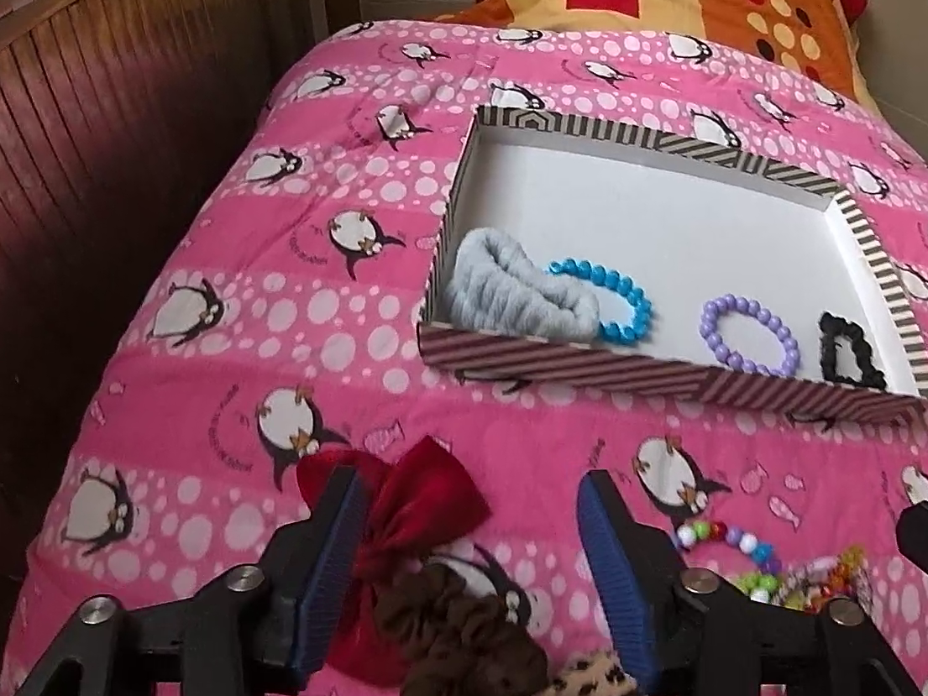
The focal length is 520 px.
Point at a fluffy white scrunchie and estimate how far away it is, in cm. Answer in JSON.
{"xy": [496, 290], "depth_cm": 24.2}
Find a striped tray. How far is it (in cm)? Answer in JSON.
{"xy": [477, 353], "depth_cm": 25.1}
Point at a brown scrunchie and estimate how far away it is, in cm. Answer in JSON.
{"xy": [473, 661], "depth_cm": 16.6}
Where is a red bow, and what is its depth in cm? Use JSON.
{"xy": [426, 498], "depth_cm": 21.5}
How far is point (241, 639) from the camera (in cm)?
6.2
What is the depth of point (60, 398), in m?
0.33
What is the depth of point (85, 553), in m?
0.19
